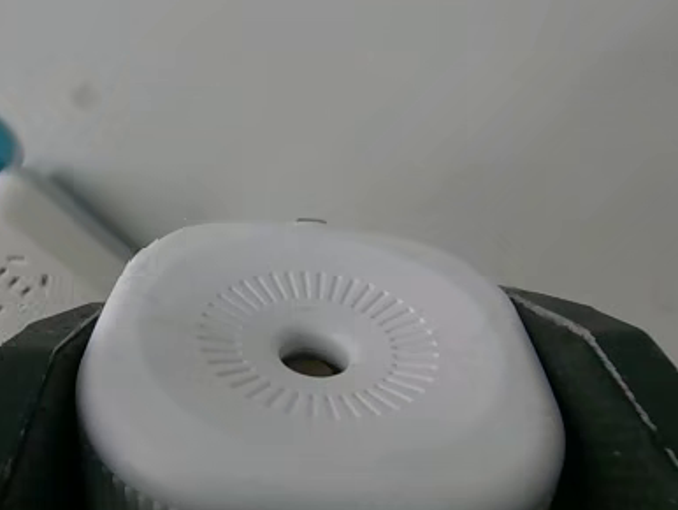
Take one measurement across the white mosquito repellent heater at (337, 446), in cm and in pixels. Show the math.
True span ≈ 5.0 cm
Endpoints: (86, 446), (562, 446)
Apparent span = 562 - 86 = 476 px
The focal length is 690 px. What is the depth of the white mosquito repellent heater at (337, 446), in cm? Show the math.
Depth = focal length · true span / apparent span = 690 · 5.0 / 476 = 7.2 cm
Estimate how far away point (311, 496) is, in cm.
6.6
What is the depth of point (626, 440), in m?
0.066
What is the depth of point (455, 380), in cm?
7.9
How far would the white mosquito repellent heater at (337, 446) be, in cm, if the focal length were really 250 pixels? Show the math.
Depth = focal length · true span / apparent span = 250 · 5.0 / 476 = 2.6 cm
